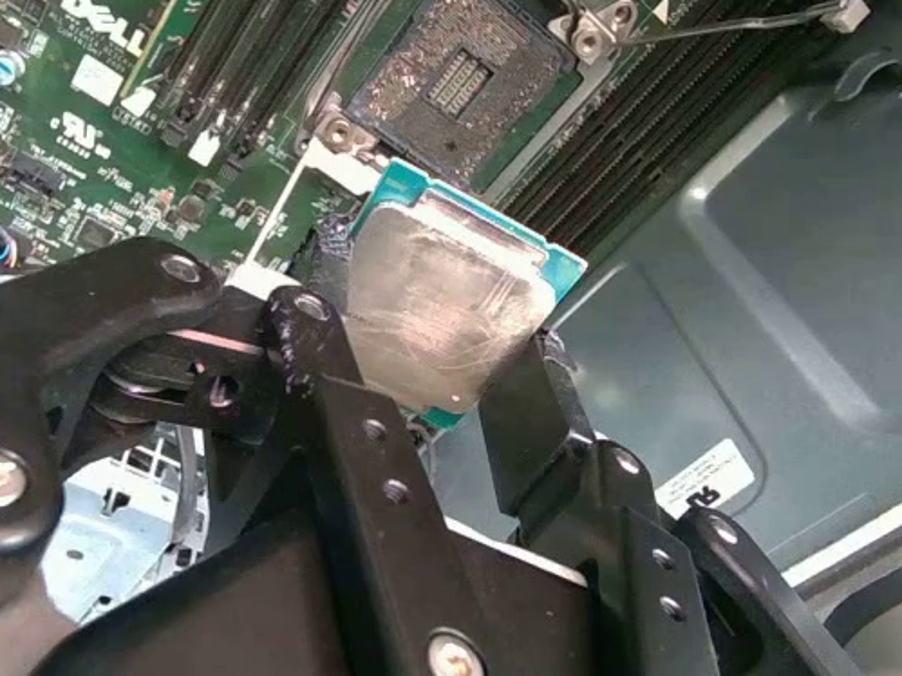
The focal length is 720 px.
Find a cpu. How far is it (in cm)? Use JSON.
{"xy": [443, 311], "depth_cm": 14.5}
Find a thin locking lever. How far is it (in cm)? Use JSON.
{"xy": [729, 26], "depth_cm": 19.1}
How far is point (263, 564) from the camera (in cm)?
7.0
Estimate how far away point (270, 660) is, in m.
0.06
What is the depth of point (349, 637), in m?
0.07
